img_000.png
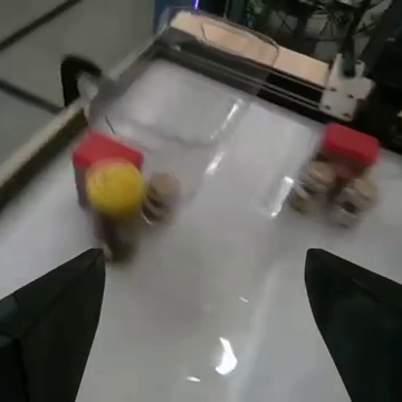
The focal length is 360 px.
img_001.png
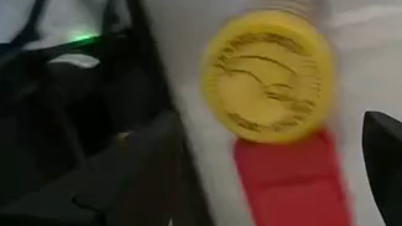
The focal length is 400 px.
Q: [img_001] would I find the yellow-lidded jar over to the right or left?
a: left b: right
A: b: right
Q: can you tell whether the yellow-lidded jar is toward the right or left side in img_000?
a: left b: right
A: a: left
